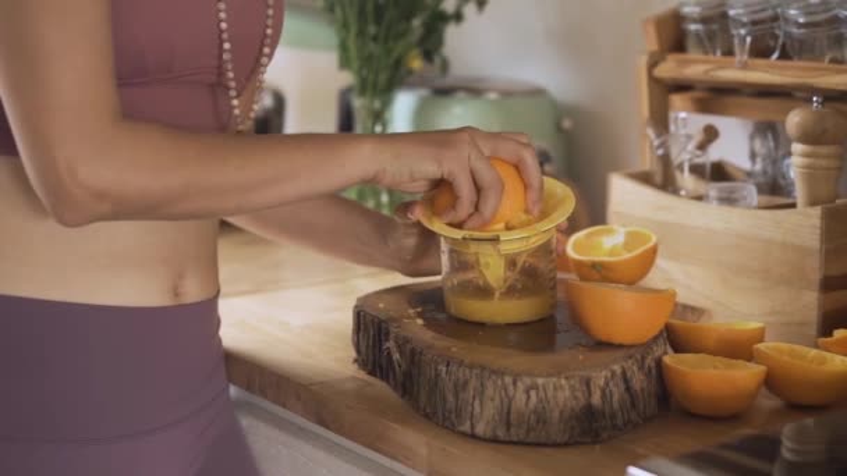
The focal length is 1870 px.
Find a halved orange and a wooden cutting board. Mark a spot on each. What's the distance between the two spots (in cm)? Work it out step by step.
Halved orange: pixel (619, 311), depth: about 146.8 cm
Wooden cutting board: pixel (506, 370), depth: about 142.8 cm
Difference in the image plane: about 10.0 cm
Depth difference = 146.8 - 142.8 = 4.0 cm
Total distance = sqrt(difference in the image plane^2 + depth difference^2) = sqrt(10.0^2 + 4.0^2) = 10.8 cm
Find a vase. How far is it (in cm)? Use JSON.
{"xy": [374, 124], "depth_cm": 246.5}
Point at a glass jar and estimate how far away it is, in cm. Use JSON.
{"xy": [500, 279], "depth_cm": 157.3}
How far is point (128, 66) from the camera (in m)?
1.448
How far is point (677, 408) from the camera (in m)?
1.503
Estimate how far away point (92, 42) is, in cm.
130.9
